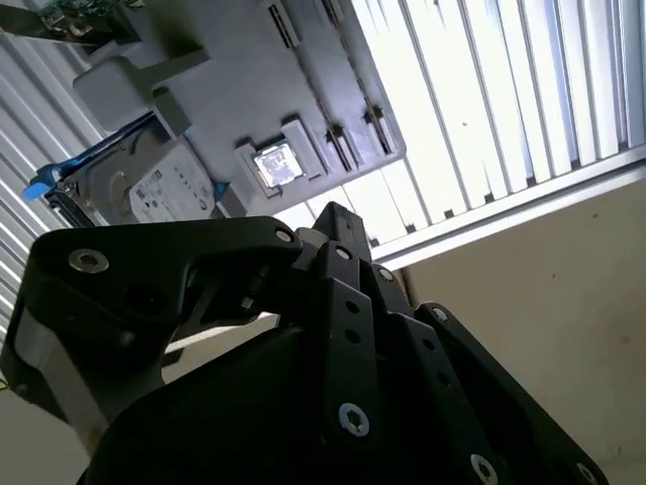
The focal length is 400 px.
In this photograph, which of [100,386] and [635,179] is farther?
[635,179]

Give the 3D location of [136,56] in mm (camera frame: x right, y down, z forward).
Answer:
(-147, -148, 314)

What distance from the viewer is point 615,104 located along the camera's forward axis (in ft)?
1.094

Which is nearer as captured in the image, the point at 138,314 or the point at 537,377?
the point at 138,314

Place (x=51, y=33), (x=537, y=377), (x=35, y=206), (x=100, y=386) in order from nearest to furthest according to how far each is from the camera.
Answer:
(x=100, y=386) → (x=51, y=33) → (x=35, y=206) → (x=537, y=377)

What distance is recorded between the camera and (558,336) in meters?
1.317

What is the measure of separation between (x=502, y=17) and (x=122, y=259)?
1.093ft

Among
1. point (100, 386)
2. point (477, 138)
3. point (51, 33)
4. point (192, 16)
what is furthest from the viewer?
point (477, 138)

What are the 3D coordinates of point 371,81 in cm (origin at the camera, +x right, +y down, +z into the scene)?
(4.0, -12.9, 32.0)

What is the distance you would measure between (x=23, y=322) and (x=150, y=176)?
22.9 centimetres

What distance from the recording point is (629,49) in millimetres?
311

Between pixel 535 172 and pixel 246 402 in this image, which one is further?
pixel 535 172

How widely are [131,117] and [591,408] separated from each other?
5.881 ft

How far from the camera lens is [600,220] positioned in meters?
1.129

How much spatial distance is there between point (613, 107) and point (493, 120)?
10.0 cm

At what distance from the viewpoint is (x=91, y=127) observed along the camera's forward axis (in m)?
0.354

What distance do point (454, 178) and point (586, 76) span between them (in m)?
0.129

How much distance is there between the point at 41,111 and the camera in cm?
34.6

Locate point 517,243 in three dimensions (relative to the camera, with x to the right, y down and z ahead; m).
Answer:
(0.562, 0.003, 1.142)

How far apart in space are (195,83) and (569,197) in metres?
0.355

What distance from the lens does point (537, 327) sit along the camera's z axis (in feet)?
4.258

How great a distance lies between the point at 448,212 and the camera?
392 millimetres

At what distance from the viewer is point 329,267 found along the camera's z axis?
0.107m
